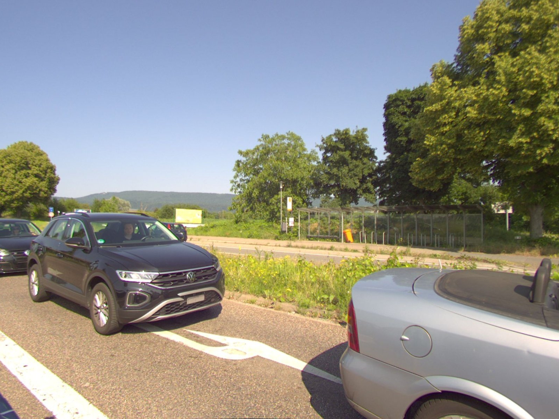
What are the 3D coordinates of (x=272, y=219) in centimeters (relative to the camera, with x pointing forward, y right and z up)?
(3467, -74, -93)

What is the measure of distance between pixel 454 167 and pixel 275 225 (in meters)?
16.6

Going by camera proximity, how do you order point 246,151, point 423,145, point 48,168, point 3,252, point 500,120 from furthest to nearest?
point 48,168, point 246,151, point 423,145, point 500,120, point 3,252

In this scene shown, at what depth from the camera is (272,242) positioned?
2628 centimetres

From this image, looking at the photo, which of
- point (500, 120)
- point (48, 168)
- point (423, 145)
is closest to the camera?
point (500, 120)

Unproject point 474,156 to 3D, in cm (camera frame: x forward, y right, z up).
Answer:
(1896, 1015, 271)

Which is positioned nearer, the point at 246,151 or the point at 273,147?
the point at 273,147

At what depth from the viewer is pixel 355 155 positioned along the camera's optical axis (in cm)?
3322

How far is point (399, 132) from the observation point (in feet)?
96.1

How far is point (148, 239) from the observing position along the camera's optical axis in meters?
6.18

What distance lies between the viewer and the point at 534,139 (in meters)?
15.6

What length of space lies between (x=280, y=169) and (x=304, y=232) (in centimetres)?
716

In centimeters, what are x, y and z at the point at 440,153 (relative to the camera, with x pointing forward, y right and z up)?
(1947, 863, 293)

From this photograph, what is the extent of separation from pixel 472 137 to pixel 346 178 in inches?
581

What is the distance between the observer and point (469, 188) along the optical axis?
110 ft

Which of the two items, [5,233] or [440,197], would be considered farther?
[440,197]

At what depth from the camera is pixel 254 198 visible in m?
33.3

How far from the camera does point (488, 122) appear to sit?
1773 cm

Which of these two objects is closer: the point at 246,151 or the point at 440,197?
the point at 440,197

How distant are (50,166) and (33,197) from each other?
6730mm

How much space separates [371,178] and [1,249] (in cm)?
2992

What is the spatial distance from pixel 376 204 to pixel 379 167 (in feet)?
13.5

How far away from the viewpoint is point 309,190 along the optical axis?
128 feet
